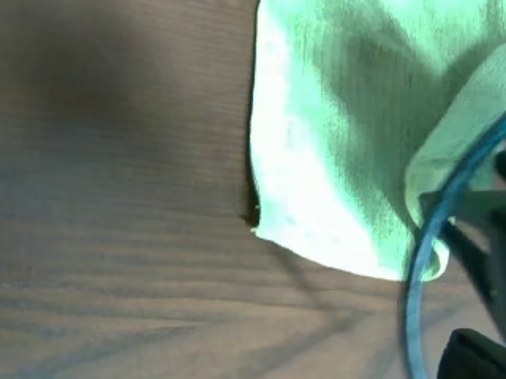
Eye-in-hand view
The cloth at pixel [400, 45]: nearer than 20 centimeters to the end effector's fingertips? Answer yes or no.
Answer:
no
